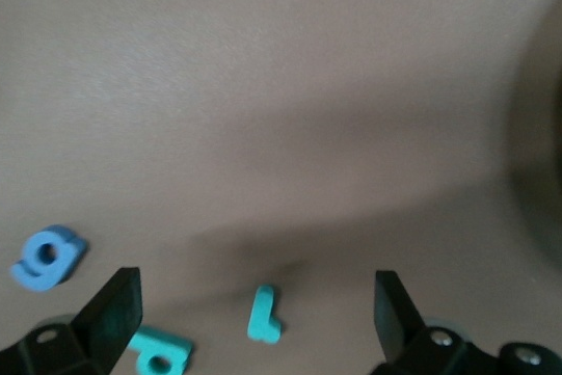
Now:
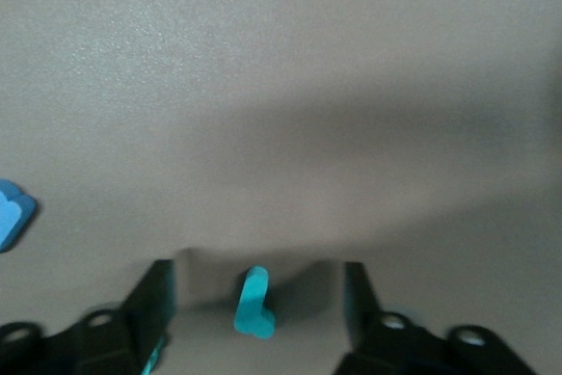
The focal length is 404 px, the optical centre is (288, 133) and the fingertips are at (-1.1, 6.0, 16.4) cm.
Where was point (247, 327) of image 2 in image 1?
[259, 333]
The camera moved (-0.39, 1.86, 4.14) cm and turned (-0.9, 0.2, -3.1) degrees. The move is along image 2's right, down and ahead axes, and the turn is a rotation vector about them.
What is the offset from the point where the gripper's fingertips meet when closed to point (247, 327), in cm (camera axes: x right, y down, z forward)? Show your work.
Same point in image 1: (259, 333)
Lens distortion: small
With the camera's turn undone = (259, 333) rotated by (0.9, -0.2, 3.1) degrees = (247, 323)
Disparity in y = 323 - 327 = -4 px, too small to triangulate
Estimated depth ≈ 15.8 cm
Right of the camera = (x - centre x) * depth / focal length = (247 - 288) * 15.8 / 404 = -1.6 cm
Down from the camera = (y - centre y) * depth / focal length = (327 - 133) * 15.8 / 404 = 7.6 cm
From the fingertips = (right, down, depth) - fingertips = (-1.6, 7.6, 15.8) - (-1.1, 6.0, 16.4) = (-0.5, 1.6, -0.6) cm
Between the fingers? maybe
